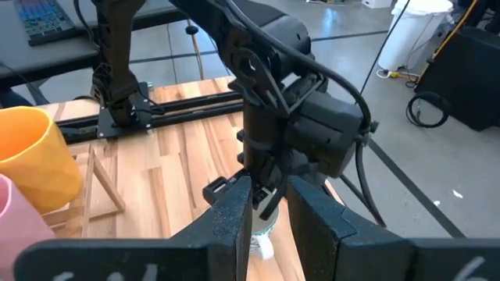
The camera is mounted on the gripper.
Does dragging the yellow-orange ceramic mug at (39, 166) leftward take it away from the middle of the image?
yes
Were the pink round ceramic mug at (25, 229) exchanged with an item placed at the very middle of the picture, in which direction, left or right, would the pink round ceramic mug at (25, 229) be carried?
right
